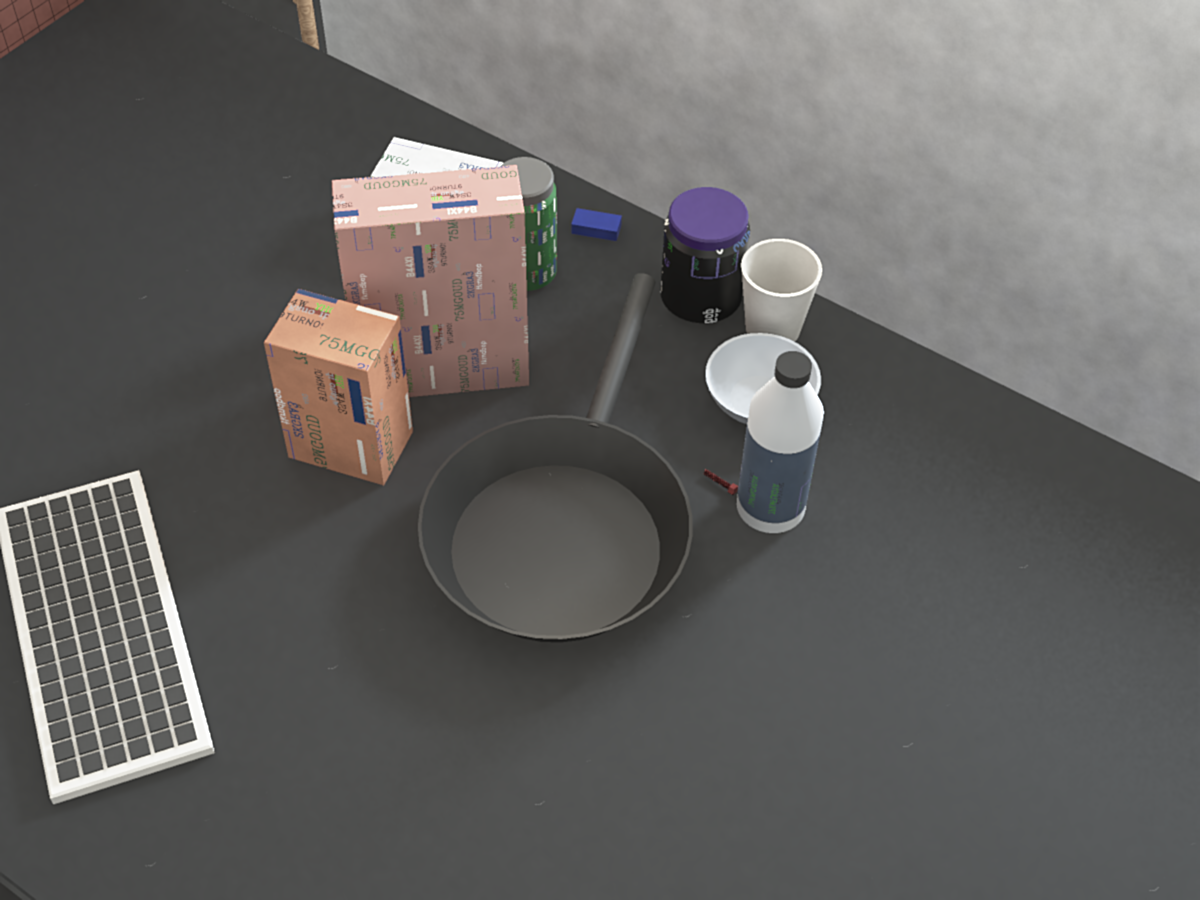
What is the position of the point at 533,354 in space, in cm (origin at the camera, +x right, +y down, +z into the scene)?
(-6.5, -9.4, 162.7)

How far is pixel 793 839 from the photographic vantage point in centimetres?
131.5

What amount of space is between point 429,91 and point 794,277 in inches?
36.05

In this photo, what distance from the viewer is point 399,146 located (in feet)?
5.58

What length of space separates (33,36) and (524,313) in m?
0.79

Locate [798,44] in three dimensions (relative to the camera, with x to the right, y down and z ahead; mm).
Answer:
(227, -464, 1897)

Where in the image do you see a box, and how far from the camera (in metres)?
(340, 385), 1.427 metres

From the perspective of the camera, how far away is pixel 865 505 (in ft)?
4.98

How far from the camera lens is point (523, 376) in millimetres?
1589

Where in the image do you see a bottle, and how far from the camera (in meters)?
(780, 447), 1.401 meters

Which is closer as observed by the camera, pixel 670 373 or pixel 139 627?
pixel 139 627

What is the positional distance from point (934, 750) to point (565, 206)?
0.71 m

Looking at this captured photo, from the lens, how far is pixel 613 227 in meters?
1.72

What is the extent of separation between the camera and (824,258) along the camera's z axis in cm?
210.7

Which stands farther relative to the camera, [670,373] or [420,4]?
[420,4]

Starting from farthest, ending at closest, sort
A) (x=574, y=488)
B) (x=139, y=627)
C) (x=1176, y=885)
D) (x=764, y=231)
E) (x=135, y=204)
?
1. (x=764, y=231)
2. (x=135, y=204)
3. (x=574, y=488)
4. (x=139, y=627)
5. (x=1176, y=885)

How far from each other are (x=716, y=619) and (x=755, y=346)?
0.983ft

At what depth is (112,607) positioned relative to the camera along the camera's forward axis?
1.42 metres

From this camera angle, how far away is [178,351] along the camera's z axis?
1.62 metres
